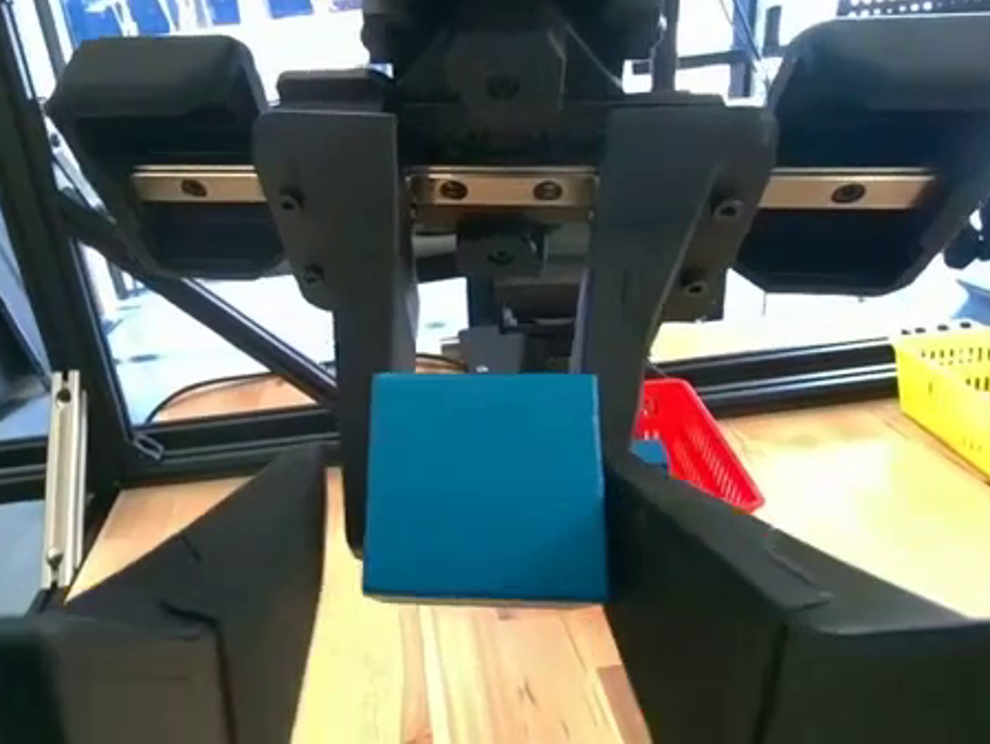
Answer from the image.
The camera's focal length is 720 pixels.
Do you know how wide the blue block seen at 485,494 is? Around 3.1 centimeters.
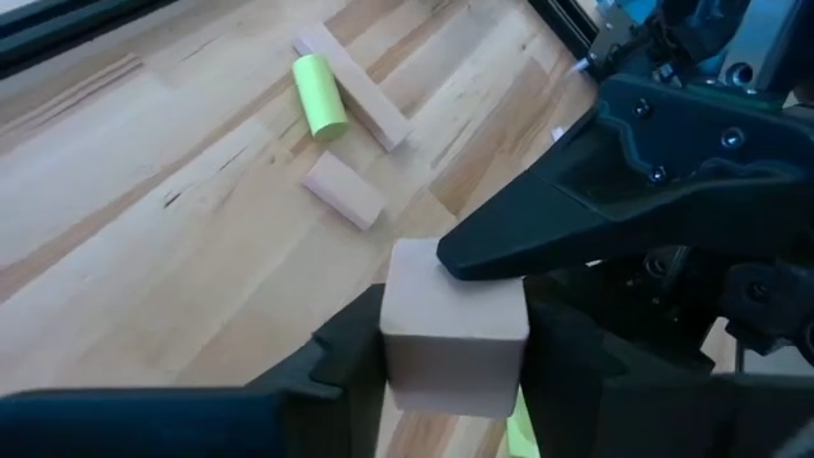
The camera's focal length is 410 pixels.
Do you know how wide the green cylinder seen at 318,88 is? Around 2.9 centimeters.
